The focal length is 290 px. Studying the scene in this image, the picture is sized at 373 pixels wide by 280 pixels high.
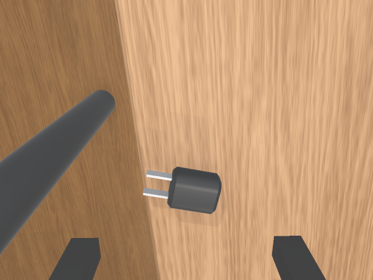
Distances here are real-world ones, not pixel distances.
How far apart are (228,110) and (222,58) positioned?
0.030 metres

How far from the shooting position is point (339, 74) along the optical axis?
6.74 inches

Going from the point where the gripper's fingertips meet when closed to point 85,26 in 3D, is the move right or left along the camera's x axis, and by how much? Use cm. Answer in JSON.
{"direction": "left", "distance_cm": 31.4}

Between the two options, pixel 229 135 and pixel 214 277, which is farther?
pixel 214 277

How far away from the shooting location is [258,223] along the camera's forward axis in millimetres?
205

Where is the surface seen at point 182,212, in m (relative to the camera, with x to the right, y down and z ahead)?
(-0.003, 0.050, 0.200)

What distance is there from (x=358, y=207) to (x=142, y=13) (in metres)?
0.188

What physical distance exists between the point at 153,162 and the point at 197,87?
54 mm

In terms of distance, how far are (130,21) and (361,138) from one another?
0.156 m

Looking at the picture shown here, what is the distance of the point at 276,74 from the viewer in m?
0.170

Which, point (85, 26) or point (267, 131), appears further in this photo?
point (85, 26)

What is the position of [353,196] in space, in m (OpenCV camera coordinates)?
(0.114, 0.038, 0.200)

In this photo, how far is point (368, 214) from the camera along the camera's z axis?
0.206 meters

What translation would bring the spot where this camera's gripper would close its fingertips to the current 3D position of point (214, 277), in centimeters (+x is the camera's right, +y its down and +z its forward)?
(2.1, 5.7, 9.2)

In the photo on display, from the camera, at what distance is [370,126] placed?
183 mm

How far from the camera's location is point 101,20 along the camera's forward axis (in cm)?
91.2

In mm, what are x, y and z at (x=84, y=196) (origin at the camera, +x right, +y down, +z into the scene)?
(-388, 214, 1123)

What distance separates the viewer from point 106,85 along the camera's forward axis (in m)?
0.982

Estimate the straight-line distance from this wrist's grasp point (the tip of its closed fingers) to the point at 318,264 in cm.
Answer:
14.2

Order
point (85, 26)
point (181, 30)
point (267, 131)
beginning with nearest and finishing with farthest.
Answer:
1. point (181, 30)
2. point (267, 131)
3. point (85, 26)

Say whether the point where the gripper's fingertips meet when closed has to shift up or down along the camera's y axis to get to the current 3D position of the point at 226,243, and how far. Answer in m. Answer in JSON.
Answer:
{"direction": "down", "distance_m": 0.028}

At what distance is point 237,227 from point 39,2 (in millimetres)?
960

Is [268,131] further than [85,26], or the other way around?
[85,26]

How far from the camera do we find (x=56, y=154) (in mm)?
524

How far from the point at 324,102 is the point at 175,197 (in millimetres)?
106

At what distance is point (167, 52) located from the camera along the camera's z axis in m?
0.163

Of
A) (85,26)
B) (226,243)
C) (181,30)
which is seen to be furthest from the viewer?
(85,26)
